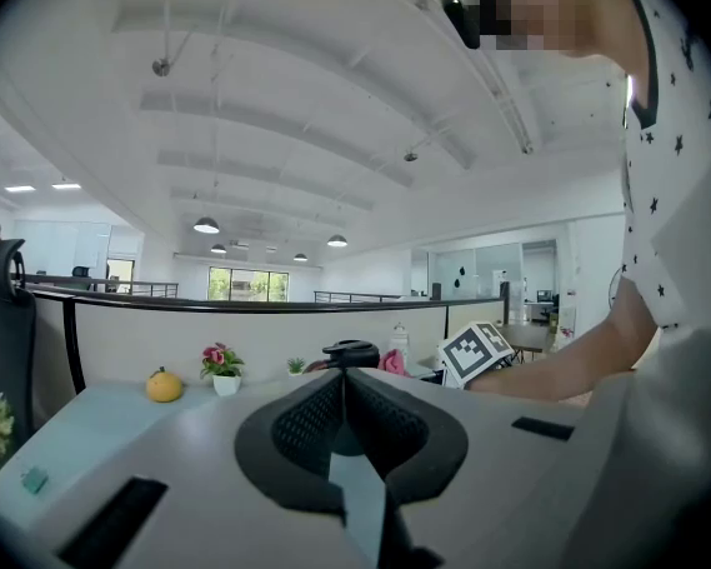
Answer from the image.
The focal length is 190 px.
[request] So how far away from us is pixel (367, 265) in this picture?
[reply] roughly 550.0 cm
[request] Which is at a greater distance from the camera, pixel (289, 324) or pixel (239, 253)?
[reply] pixel (239, 253)
[request] Which is at a greater distance from the camera, pixel (321, 342) or pixel (376, 141)?
[reply] pixel (376, 141)
[request] which is nearer, pixel (330, 340) or pixel (210, 350)
[reply] pixel (210, 350)
